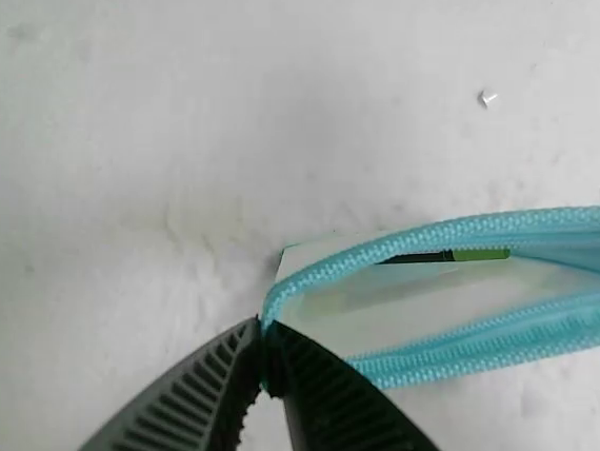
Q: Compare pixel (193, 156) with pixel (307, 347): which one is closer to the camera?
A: pixel (307, 347)
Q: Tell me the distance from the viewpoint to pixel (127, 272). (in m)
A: 0.301 meters
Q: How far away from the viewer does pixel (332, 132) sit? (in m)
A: 0.319 meters
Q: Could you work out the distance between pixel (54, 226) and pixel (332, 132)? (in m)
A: 0.190 meters
